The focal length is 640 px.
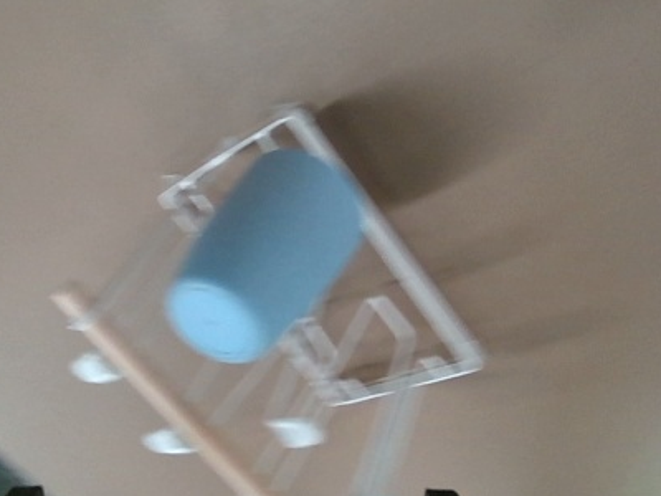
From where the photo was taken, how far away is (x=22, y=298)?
24.51 inches

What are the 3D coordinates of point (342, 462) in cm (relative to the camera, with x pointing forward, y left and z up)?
(61.0, -1.1, -20.7)

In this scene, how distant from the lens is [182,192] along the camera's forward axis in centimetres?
47.1

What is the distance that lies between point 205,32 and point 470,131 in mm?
169

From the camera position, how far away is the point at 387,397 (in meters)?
0.532

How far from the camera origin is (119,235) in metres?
0.523

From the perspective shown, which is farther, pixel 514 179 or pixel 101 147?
pixel 101 147

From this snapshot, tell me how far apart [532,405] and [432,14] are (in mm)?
296

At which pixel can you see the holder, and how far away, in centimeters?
[445,331], 47.0 centimeters

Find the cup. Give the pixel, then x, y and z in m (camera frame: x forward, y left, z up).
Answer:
(261, 253), at (0.300, 0.033, -0.003)

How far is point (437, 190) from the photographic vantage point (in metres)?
0.409

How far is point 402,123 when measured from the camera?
0.389 metres

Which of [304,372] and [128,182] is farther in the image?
[304,372]

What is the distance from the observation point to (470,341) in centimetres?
46.9

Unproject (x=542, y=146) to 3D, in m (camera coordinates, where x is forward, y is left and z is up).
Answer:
(0.371, -0.117, 0.056)

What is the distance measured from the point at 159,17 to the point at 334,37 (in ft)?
0.373

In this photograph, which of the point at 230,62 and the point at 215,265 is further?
the point at 230,62

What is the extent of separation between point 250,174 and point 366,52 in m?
0.096

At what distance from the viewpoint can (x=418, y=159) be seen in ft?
1.310
